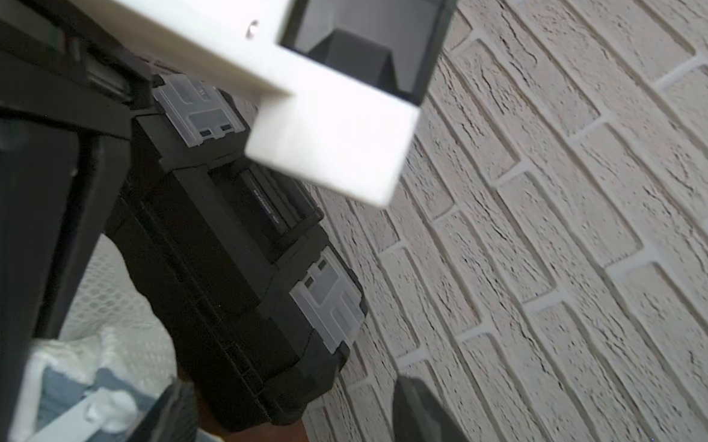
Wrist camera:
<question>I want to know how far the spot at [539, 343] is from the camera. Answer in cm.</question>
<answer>53.4 cm</answer>
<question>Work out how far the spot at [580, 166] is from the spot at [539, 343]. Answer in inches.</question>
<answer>7.9 in</answer>
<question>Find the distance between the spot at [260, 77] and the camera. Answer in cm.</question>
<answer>7.8 cm</answer>
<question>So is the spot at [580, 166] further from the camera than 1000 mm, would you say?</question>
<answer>no</answer>
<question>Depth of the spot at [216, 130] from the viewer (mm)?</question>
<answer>492 mm</answer>
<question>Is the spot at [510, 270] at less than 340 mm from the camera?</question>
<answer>no</answer>
